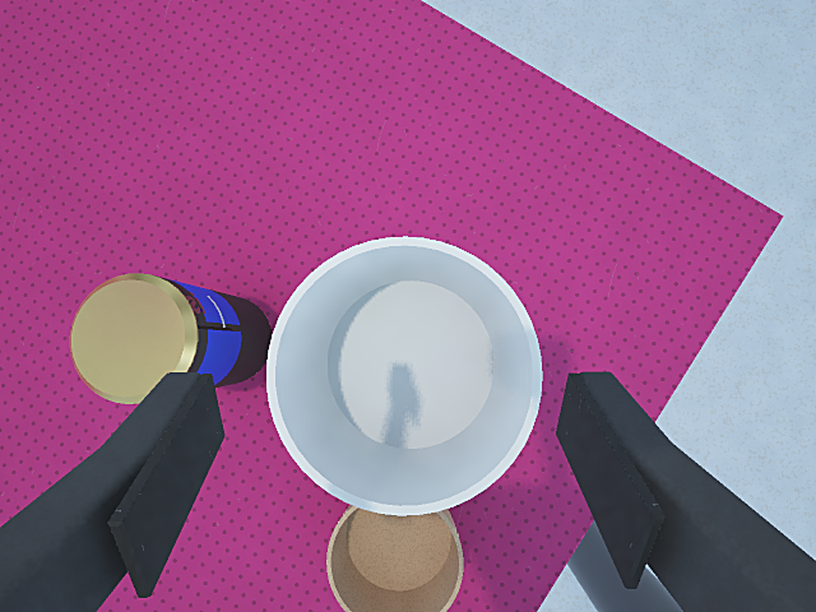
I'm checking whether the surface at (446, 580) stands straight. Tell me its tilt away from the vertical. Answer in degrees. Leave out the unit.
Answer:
4
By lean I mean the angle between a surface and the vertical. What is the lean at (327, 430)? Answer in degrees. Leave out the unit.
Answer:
1
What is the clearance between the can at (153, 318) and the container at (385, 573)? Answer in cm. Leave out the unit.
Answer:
11.3
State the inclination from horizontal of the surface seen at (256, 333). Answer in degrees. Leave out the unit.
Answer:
90
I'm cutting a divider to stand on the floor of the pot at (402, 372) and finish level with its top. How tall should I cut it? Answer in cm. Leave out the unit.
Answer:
10.9
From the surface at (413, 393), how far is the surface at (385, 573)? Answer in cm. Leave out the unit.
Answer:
12.6
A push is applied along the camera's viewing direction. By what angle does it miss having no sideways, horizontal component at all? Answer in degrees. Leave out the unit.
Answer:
5
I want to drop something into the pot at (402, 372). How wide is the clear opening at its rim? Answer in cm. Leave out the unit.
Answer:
12.8
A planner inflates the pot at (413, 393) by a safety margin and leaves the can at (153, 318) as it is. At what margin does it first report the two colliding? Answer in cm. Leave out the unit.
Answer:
3.6
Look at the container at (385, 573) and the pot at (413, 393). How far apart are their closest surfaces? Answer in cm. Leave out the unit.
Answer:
1.1
